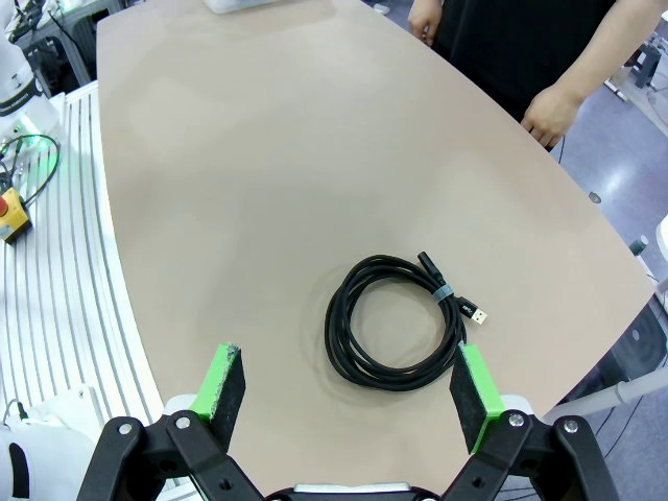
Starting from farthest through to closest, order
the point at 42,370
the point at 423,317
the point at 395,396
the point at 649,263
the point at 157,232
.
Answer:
1. the point at 649,263
2. the point at 42,370
3. the point at 157,232
4. the point at 423,317
5. the point at 395,396

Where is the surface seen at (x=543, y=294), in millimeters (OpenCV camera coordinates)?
(237, 41, 384)

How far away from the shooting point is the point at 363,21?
0.670m

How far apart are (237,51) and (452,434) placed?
675 mm

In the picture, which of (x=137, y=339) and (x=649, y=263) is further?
(x=649, y=263)

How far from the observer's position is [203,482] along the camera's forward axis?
0.069 metres

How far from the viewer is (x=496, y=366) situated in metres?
0.344

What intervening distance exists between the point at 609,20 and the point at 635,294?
0.454 metres

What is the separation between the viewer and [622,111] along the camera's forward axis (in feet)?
7.056

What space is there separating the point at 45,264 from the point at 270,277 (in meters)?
0.483

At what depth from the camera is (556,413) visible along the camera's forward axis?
3.306 ft

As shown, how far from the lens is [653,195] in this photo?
1.725m

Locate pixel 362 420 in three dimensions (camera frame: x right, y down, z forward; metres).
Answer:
(0.024, 0.145, 0.318)

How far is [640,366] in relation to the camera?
31.41 inches

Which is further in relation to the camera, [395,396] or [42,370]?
[42,370]

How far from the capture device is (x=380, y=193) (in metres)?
0.442

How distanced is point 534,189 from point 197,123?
0.484m

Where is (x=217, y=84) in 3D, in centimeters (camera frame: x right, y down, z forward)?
(-19.1, -28.4, 54.6)

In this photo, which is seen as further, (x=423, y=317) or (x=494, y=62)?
(x=494, y=62)

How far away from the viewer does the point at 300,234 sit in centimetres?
41.0

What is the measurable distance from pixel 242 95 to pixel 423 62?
32.2 centimetres

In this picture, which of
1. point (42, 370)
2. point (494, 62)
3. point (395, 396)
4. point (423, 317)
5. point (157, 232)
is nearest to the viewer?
point (395, 396)

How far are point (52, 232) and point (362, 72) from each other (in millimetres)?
635
